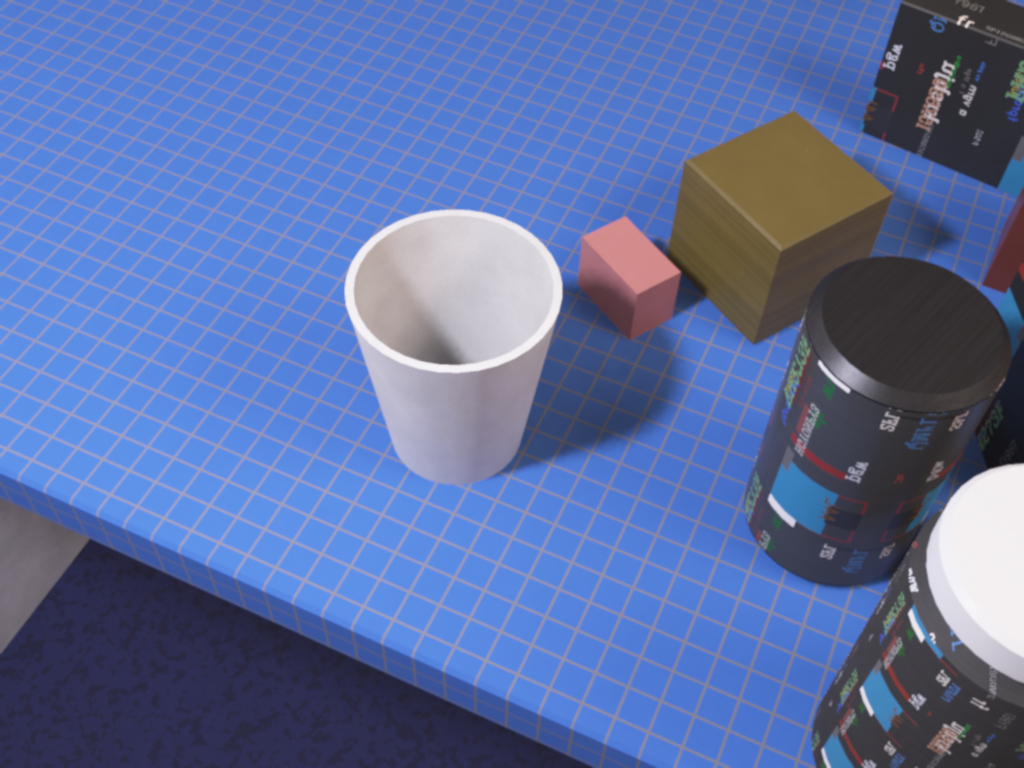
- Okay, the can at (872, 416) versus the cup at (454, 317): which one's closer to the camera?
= can
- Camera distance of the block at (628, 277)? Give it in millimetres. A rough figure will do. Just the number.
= 520
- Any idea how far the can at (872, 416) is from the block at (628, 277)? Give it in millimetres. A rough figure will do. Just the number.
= 164
